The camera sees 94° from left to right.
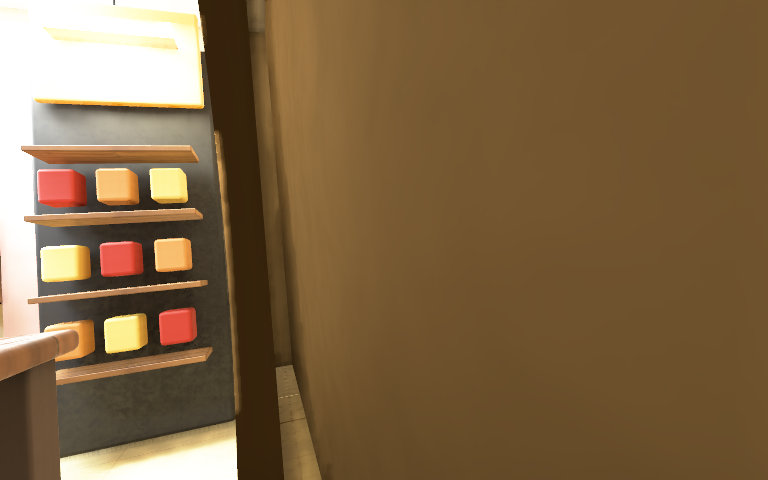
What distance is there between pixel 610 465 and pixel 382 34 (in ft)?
1.453

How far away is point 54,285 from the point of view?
6.461ft

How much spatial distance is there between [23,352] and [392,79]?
1.620 ft

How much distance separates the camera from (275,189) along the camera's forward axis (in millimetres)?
3439

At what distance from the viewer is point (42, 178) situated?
1828 mm

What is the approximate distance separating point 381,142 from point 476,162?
0.218 meters

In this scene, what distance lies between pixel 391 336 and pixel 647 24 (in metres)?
0.407

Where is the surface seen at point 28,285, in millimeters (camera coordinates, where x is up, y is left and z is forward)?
(-329, 2568, 2592)

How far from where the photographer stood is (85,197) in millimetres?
1976

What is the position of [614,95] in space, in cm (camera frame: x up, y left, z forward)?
(6.3, -10.0, 15.6)

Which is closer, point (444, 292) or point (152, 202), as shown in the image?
point (444, 292)

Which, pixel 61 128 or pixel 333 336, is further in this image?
pixel 61 128

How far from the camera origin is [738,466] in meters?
0.123

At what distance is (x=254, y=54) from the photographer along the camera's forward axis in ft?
11.412

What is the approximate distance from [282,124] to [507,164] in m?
2.143

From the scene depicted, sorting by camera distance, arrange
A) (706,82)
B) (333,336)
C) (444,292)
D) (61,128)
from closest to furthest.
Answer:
1. (706,82)
2. (444,292)
3. (333,336)
4. (61,128)

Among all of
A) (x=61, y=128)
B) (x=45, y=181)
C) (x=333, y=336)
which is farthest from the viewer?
(x=61, y=128)

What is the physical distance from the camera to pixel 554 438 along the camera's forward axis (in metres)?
0.205

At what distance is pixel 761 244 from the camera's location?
0.113 meters

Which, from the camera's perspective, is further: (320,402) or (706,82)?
(320,402)

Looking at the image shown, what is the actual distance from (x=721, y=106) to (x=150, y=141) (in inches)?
102.82

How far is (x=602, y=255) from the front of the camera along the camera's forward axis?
0.167 meters

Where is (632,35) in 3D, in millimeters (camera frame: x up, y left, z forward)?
(83, -101, 146)
